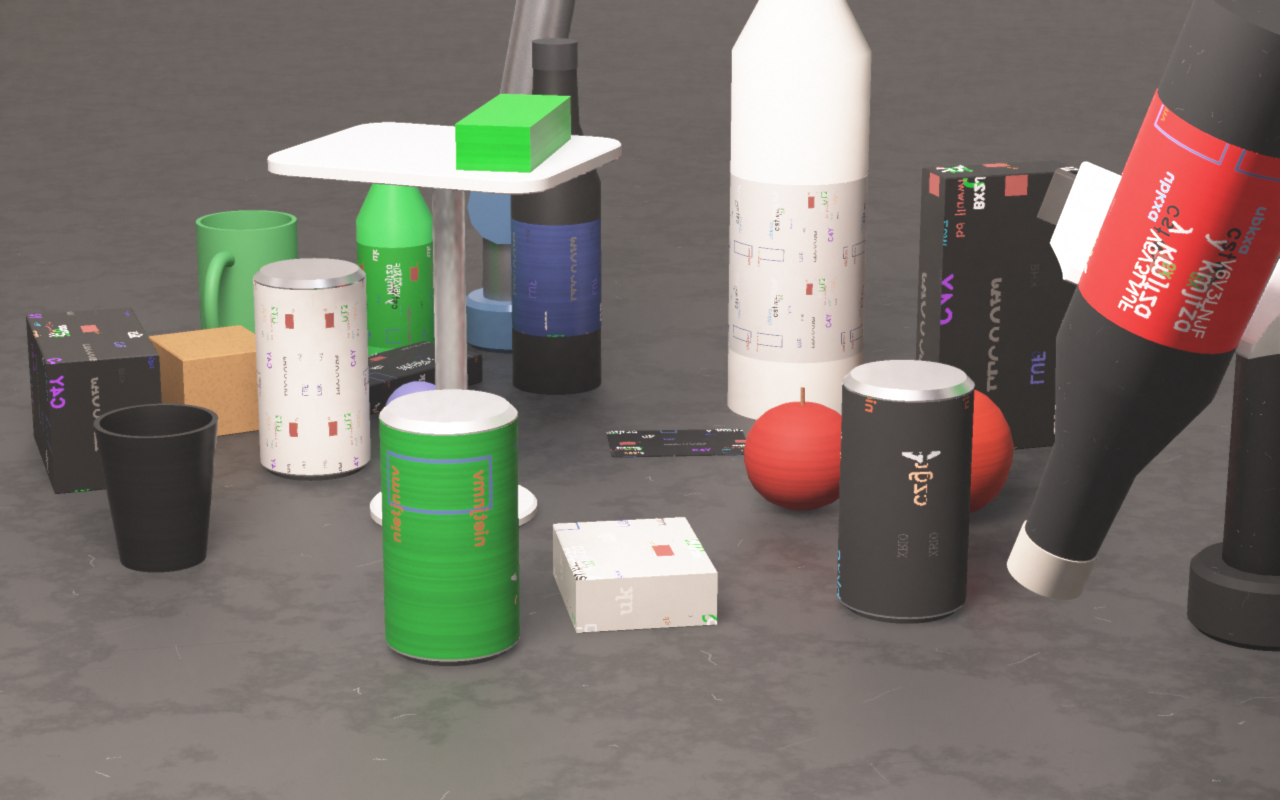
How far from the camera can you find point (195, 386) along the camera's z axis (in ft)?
5.114

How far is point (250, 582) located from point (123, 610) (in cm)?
7.2

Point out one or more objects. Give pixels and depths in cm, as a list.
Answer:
- cup (159, 482): 131.4 cm

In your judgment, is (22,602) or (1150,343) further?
(22,602)

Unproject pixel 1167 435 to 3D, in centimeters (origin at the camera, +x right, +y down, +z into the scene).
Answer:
(18.8, 1.3, 89.2)

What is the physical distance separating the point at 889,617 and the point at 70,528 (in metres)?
0.467

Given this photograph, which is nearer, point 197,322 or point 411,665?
point 411,665

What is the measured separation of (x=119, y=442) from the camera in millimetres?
1307

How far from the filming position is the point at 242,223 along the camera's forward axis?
68.49 inches

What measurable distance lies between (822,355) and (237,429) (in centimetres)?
37.3

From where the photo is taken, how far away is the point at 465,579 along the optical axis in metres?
1.192

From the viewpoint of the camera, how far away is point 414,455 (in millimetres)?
1178

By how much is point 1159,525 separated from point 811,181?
31.6 centimetres

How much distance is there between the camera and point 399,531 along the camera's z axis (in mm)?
1194

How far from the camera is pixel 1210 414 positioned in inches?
64.16

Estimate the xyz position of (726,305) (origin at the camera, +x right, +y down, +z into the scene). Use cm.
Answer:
(6.6, -7.2, 191.3)

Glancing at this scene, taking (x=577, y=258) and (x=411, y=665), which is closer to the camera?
(x=411, y=665)

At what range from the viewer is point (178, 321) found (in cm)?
186.0
